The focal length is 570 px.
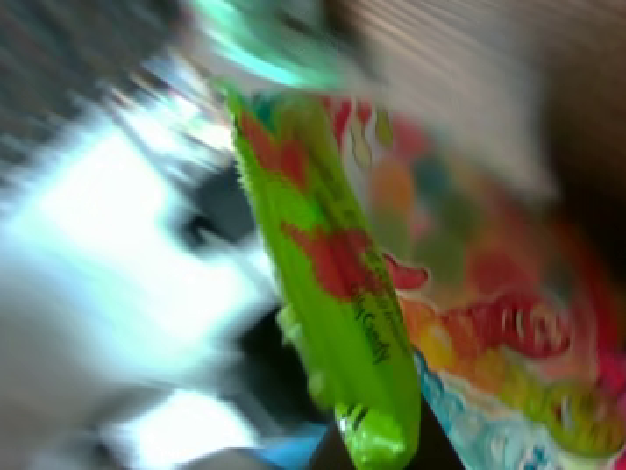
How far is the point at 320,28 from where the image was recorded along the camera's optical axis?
242mm

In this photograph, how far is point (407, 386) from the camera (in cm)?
7.6

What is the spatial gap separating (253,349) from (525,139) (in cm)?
24.6

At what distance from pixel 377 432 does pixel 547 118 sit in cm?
11.6

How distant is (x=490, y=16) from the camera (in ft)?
0.474

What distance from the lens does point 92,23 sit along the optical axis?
1.299 ft

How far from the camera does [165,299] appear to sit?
2.912 metres

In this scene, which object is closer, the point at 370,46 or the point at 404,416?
the point at 404,416

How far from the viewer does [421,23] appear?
0.179m

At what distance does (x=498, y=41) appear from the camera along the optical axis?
0.149m

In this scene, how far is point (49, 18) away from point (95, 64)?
0.134ft

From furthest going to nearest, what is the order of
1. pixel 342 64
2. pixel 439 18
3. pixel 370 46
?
1. pixel 342 64
2. pixel 370 46
3. pixel 439 18

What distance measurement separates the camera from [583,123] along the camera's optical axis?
0.461 ft

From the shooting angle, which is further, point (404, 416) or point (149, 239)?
point (149, 239)

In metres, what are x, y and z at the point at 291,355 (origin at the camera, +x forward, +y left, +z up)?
(0.371, 0.012, -0.076)

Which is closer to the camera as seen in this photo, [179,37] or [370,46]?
[370,46]

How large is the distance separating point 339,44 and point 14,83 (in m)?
0.244

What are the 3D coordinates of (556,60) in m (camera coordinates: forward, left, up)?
(0.132, -0.060, 0.043)

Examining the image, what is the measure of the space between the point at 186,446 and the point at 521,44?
1.534 ft

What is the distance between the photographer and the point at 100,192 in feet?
8.773

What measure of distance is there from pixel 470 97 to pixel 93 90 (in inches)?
12.53

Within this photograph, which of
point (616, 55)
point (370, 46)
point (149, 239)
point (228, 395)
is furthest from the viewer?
point (149, 239)

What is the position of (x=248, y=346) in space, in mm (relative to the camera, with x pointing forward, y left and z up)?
(374, 40, -70)
